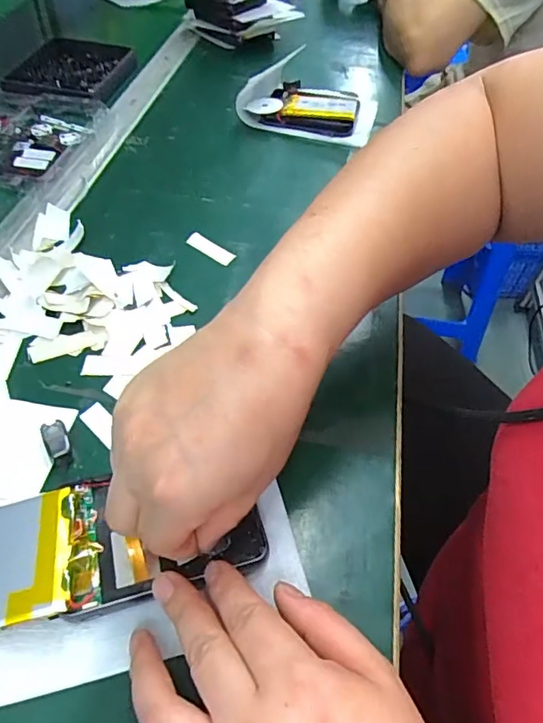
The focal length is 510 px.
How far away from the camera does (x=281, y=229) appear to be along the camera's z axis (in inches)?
18.10

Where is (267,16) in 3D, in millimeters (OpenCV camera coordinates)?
(-6, -474, 696)

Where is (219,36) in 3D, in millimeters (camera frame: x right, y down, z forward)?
(-73, -462, 721)

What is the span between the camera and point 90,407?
1.071ft

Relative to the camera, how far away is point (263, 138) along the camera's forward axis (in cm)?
57.2

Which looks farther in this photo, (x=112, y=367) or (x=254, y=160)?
(x=254, y=160)

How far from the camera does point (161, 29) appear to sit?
2.969 feet

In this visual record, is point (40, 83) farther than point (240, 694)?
Yes

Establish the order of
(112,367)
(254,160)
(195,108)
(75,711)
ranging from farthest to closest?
1. (195,108)
2. (254,160)
3. (112,367)
4. (75,711)

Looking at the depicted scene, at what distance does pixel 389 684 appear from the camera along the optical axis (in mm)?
204

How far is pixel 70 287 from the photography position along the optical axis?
0.392 meters

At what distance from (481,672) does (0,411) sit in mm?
337

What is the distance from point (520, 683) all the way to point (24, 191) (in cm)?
50.5

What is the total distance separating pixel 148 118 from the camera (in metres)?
0.581

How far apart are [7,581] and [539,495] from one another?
0.245m

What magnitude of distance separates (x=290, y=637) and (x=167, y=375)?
119mm

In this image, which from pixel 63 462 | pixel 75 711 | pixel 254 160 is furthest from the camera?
pixel 254 160

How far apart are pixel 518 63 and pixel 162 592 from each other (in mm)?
337

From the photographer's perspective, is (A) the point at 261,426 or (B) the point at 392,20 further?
(B) the point at 392,20

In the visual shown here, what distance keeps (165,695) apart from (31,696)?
7.2 cm

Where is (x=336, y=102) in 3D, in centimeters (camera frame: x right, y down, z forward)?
(7.5, -29.9, 58.6)

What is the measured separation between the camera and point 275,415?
0.214 metres

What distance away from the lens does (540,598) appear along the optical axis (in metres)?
0.191
